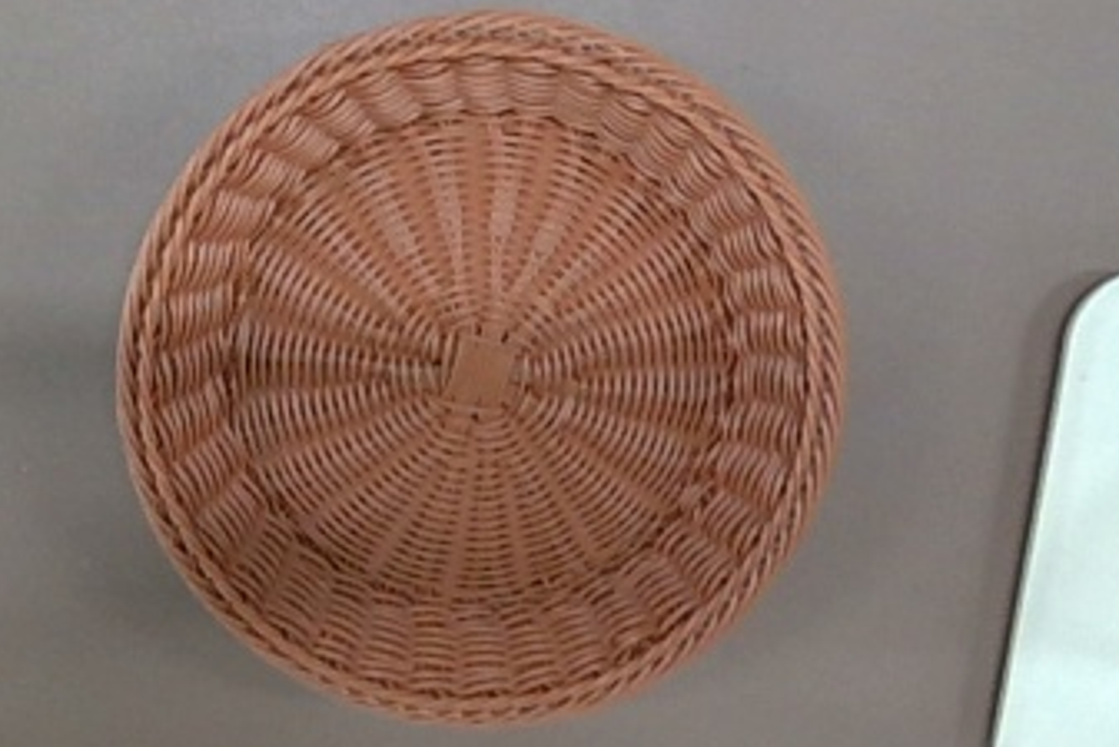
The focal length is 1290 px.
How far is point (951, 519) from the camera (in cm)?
60.5
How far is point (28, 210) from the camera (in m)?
0.55
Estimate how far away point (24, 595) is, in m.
0.59
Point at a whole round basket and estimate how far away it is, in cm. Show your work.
Position in the image: (483, 356)
Edge pixels: (117, 368), (841, 368)
Size in the image = 841 − 117 = 724 px
Actual size ≈ 29.0 cm
Distance from the camera = focal length × actual size / size in the image = 1290 × 29.0 / 724 = 51.7 cm
